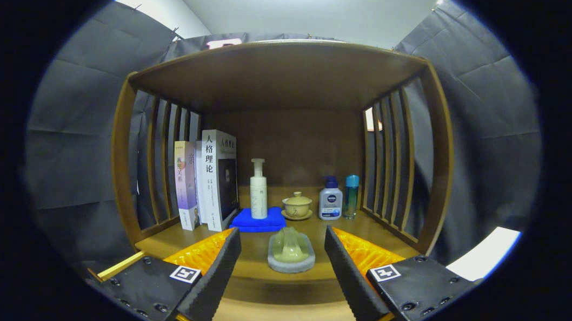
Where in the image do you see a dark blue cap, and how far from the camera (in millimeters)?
(331, 183), 455 millimeters

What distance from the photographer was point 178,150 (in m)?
0.349

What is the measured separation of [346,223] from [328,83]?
39.8 cm

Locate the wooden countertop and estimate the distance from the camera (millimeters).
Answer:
(259,252), 290 millimeters

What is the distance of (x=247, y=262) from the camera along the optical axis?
0.253 meters

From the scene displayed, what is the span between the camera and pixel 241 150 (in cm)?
55.3

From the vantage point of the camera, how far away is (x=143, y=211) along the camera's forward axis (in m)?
0.688

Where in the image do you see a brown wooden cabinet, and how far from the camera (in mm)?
(281,72), 291 mm

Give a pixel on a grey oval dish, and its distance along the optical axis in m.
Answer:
(291, 252), 0.232 m

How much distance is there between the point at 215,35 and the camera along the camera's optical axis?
3.380 feet

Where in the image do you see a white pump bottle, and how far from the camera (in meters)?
[258, 190], 0.445 meters

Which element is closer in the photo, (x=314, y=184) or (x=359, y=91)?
(x=359, y=91)

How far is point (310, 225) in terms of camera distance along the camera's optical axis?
43.2 centimetres

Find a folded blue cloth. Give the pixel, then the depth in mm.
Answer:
(258, 221), 399 mm

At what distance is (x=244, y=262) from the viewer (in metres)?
0.253

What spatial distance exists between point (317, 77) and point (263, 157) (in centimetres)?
32.6

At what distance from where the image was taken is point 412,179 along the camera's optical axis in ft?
0.921

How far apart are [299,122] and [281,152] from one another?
4.83 inches

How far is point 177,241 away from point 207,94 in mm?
397

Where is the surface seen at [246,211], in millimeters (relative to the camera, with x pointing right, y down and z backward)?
(-113, 167, -482)

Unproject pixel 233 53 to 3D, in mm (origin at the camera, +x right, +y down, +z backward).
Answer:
(-80, -188, -214)

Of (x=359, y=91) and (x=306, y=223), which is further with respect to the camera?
(x=306, y=223)

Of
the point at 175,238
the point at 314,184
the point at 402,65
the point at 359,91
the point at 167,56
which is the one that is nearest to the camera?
the point at 402,65
